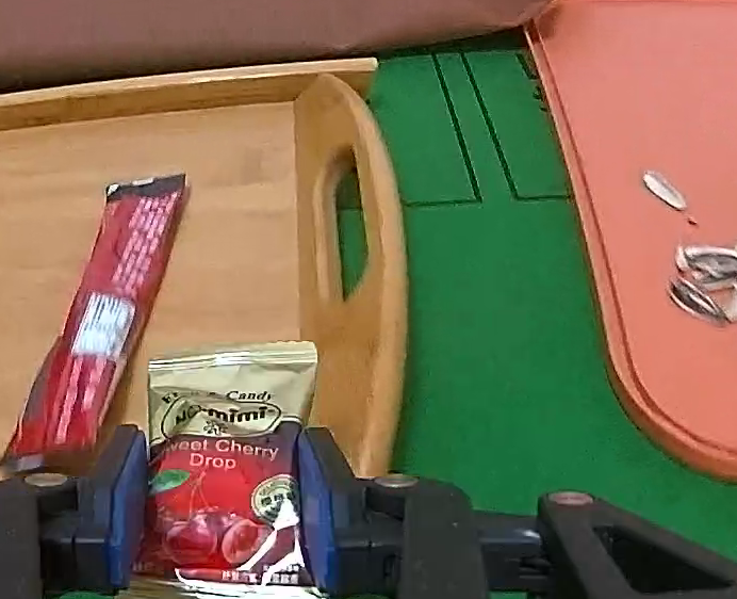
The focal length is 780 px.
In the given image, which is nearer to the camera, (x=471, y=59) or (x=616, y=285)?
(x=616, y=285)

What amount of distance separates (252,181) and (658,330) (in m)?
0.182

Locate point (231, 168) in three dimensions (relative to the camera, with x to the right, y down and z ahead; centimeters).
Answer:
(-6.1, -5.9, 35.1)

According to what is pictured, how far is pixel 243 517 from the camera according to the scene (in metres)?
0.129

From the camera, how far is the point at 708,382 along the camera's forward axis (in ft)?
0.876

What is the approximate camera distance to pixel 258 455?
0.454 ft

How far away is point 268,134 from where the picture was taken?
369mm

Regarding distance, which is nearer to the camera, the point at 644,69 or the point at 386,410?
the point at 386,410

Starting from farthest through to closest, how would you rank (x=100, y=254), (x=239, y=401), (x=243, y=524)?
(x=100, y=254) > (x=239, y=401) > (x=243, y=524)

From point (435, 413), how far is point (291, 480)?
5.45 inches

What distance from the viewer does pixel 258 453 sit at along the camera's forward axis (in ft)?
0.456

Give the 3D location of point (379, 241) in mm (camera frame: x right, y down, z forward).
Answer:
(4, -19, 266)

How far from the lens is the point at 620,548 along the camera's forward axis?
88 millimetres

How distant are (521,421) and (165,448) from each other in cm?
15.6

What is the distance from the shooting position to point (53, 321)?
0.285 metres

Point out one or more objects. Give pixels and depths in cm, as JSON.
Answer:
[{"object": "cherry candy packet", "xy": [226, 480], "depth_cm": 13.3}, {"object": "green table", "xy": [500, 319], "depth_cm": 29.9}, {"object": "flat orange tray", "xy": [658, 84], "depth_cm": 40.9}, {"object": "long red stick pack", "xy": [104, 307], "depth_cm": 26.8}]

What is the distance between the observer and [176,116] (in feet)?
1.260

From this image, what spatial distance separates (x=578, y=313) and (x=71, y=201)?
0.728ft
